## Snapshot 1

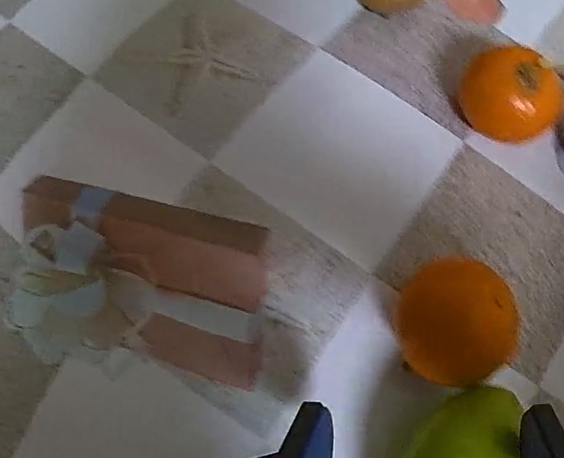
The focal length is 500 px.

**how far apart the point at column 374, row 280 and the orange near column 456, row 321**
Straight line: 3.8 centimeters.

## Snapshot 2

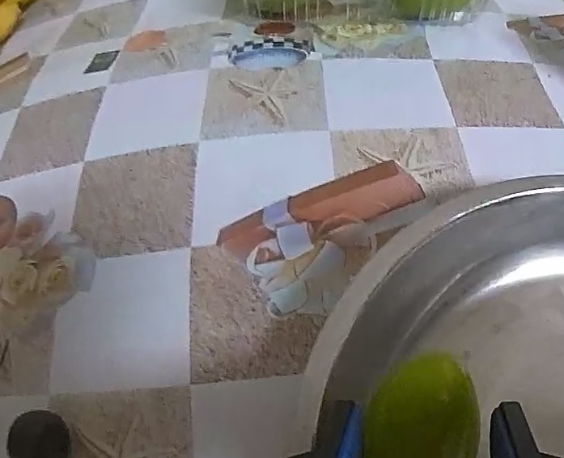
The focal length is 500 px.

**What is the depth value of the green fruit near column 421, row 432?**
Estimated at 11.3 centimeters.

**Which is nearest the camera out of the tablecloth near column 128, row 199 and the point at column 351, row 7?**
The tablecloth near column 128, row 199 sits closer.

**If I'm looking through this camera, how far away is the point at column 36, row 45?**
It's 34.5 centimeters away.

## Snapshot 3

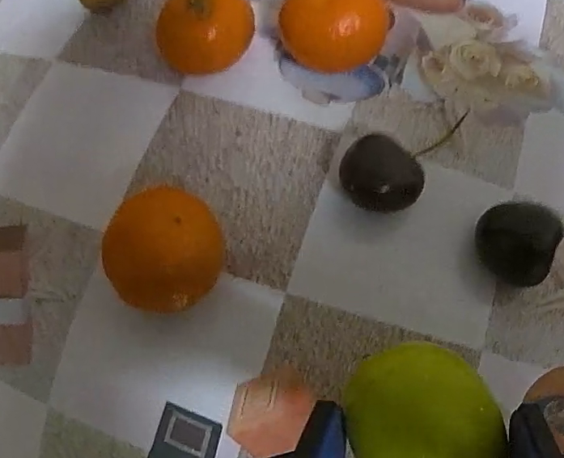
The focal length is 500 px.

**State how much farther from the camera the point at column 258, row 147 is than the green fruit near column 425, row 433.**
7.9 centimeters, approximately.

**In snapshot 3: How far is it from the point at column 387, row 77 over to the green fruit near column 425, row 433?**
I'd say 13.7 centimeters.

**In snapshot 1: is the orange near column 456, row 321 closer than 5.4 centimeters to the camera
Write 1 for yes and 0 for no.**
0

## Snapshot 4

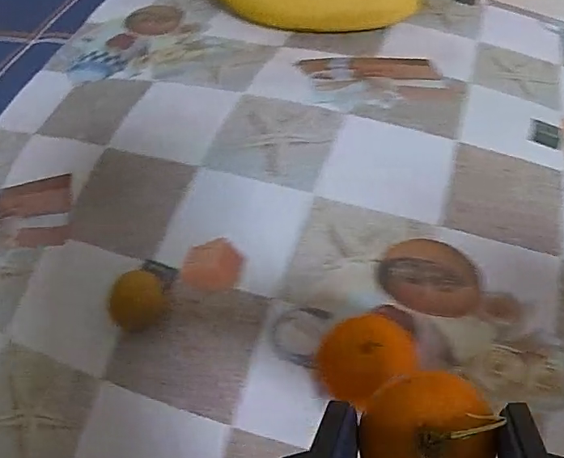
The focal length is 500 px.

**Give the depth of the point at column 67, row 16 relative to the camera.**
I'd estimate 39.6 centimeters.

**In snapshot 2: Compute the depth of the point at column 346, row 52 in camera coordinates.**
It's about 28.7 centimeters away.

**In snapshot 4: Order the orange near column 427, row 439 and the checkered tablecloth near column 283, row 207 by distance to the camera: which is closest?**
The orange is the nearer one.

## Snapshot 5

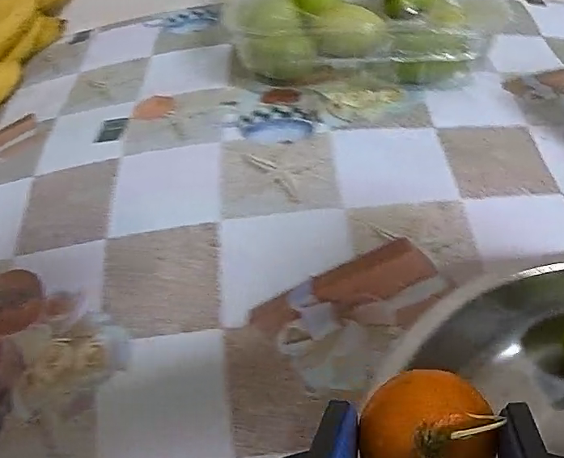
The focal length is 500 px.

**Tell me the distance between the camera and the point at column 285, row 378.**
I'd estimate 21.3 centimeters.

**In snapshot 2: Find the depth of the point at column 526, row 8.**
That's 31.6 centimeters.

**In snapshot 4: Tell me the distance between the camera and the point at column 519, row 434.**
Around 9.0 centimeters.

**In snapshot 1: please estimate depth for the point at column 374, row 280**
Depth: 15.3 centimeters.

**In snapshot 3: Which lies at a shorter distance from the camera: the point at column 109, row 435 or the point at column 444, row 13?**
the point at column 109, row 435

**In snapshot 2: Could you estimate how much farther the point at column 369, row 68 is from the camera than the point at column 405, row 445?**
The point at column 369, row 68 is 16.3 centimeters farther back.

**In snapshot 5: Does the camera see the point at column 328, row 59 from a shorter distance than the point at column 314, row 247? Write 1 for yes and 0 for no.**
0

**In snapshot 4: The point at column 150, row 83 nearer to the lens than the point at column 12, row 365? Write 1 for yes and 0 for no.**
0

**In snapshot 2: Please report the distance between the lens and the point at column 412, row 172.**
About 23.0 centimeters.

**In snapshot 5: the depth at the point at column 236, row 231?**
The point at column 236, row 231 sits about 26.2 centimeters away.

